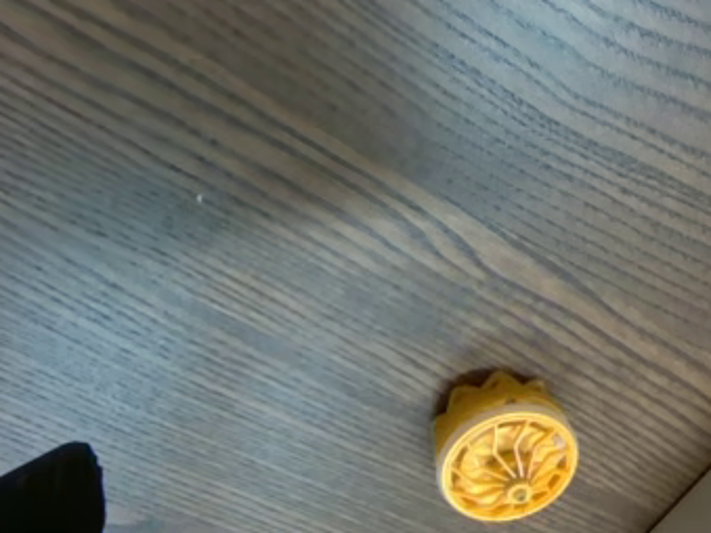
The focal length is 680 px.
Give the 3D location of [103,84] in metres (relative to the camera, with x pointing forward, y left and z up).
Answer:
(0.200, 0.070, 0.052)

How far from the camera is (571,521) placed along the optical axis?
28.6cm

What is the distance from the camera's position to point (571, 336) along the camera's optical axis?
0.803 feet

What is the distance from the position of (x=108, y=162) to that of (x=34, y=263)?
4.1 cm

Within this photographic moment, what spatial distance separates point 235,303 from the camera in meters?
0.23

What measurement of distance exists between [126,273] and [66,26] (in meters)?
0.08

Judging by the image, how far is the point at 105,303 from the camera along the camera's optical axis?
23.0 cm

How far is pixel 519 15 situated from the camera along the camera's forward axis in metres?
0.20

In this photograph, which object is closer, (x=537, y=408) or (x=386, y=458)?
(x=537, y=408)

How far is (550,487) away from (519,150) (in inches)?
4.90

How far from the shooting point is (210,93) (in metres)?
0.20

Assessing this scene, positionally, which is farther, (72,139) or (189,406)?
(189,406)

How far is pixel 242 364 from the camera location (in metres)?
0.24

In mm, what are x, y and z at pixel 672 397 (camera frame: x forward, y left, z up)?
(260, -126, -52)

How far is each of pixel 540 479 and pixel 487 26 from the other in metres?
0.16

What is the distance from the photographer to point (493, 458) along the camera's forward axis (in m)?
0.24

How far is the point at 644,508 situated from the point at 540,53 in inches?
7.97

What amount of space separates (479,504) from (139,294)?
0.14 m

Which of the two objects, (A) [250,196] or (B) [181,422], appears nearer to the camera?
(A) [250,196]

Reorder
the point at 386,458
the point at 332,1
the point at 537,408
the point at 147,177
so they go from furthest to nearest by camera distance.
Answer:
1. the point at 386,458
2. the point at 537,408
3. the point at 147,177
4. the point at 332,1

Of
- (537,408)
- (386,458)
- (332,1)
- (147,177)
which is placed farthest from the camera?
(386,458)

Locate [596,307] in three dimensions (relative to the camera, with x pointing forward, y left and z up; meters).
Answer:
(0.240, -0.088, -0.015)

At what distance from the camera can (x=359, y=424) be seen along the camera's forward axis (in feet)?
0.84
